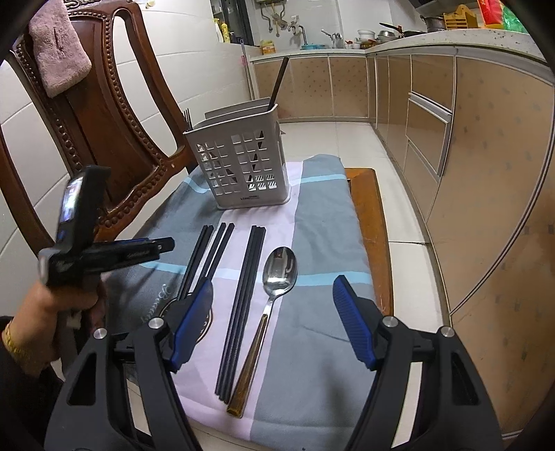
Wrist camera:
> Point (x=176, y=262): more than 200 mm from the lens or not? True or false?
True.
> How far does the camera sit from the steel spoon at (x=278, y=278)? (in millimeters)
239
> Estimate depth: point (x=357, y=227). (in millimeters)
278
